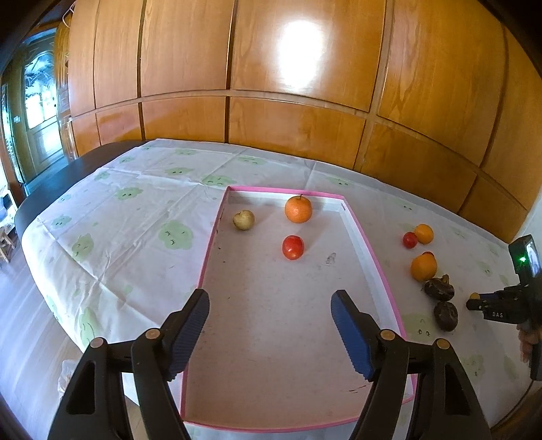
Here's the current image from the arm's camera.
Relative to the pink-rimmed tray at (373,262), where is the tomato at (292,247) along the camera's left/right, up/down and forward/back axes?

left 9.5 cm; up 1.8 cm; forward 1.2 cm

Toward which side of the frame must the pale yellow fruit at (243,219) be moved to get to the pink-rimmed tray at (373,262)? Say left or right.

right

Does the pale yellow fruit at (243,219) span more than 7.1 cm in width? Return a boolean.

false

